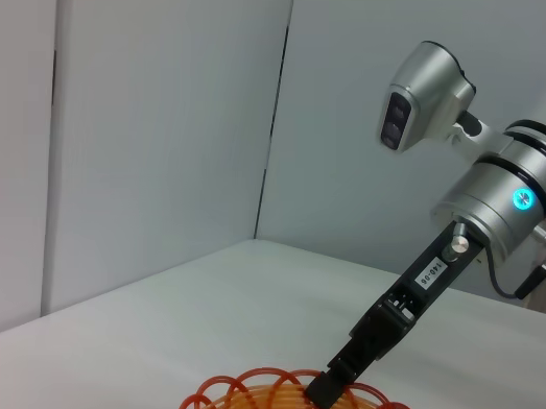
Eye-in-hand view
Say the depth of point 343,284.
79.6 cm
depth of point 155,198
70.0 cm
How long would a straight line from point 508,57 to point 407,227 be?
25.8 cm
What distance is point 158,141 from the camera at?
67.8 cm
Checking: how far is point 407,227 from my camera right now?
91.2 cm
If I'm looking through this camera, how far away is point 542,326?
76.1 cm
